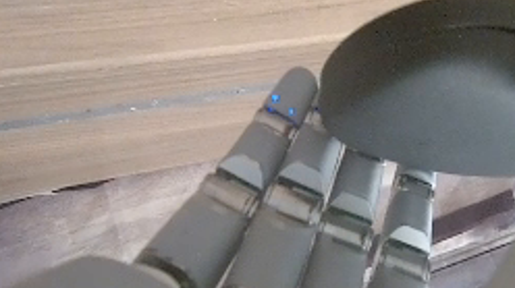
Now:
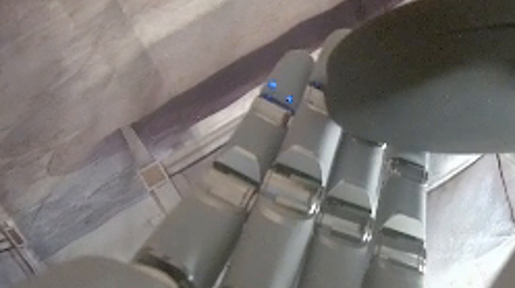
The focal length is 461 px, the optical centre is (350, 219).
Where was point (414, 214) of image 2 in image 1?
moved
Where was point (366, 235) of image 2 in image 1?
moved
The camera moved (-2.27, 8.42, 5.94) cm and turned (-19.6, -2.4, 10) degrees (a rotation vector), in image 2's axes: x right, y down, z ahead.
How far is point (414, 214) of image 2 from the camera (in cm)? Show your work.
Match in image 1: it moved, so can't triangulate
Estimated depth: about 13.7 cm
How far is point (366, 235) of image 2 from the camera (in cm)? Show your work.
Match in image 1: it moved, so can't triangulate
Estimated depth: about 12.7 cm
